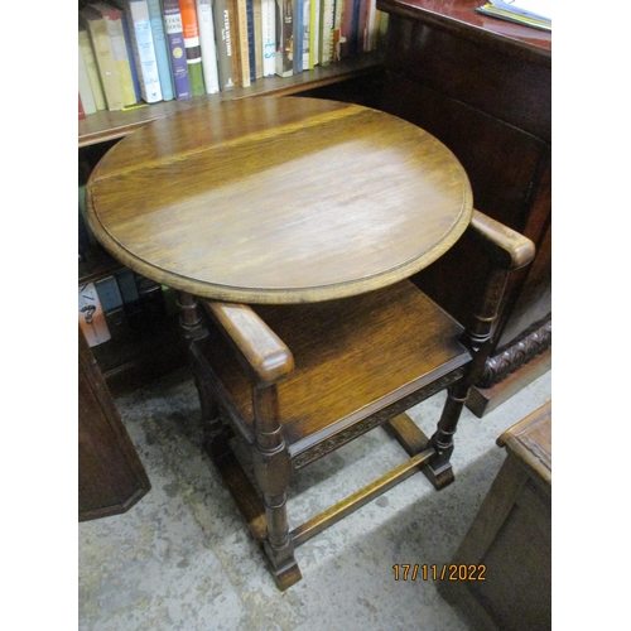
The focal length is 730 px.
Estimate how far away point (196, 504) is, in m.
1.683
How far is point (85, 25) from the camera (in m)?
1.434
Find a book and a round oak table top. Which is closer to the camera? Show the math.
Book: pixel (104, 57), depth ≈ 146.5 cm
Round oak table top: pixel (277, 200), depth ≈ 126.4 cm
Comparison: 126.4 < 146.5
Answer: round oak table top
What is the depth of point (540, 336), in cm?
191.4
